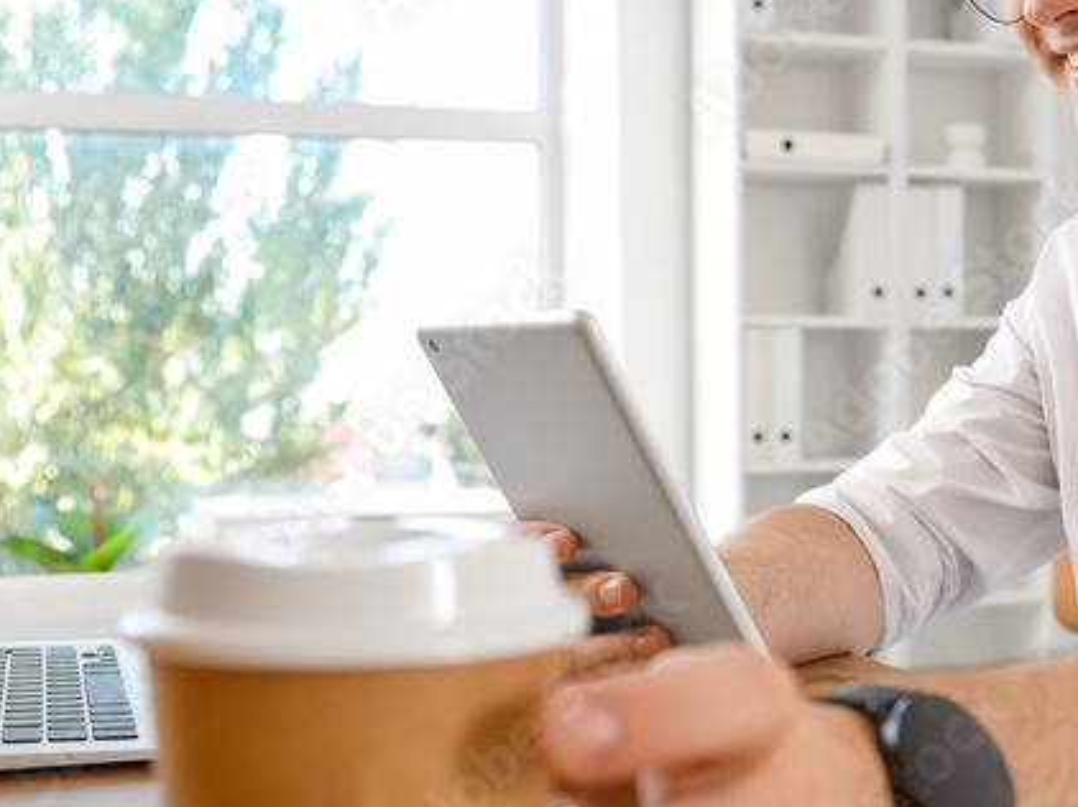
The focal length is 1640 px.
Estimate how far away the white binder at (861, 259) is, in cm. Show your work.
Edge pixels: (862, 183), (861, 317)
Actual span ≈ 33.8 cm
Span in the image = √((862 - 861)² + (317 - 183)²) = 134 px
Depth = focal length × actual span / span in the image = 1640 × 33.8 / 134 = 413.7 cm
